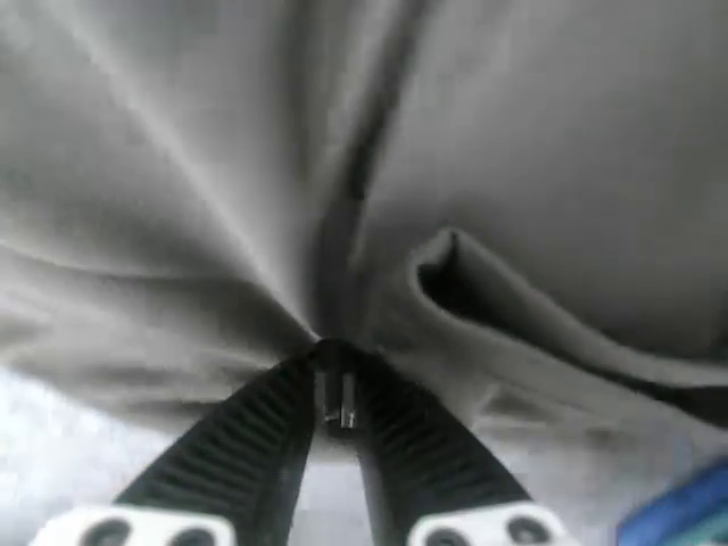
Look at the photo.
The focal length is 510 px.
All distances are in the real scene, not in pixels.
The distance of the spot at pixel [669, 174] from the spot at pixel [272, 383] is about 0.096m.
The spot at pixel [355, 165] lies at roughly 0.117m from the camera.
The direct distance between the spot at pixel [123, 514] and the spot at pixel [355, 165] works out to 0.080m.
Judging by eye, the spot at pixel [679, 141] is 0.105m from the camera.
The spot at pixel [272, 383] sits 0.113m from the camera.
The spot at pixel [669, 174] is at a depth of 0.108m.
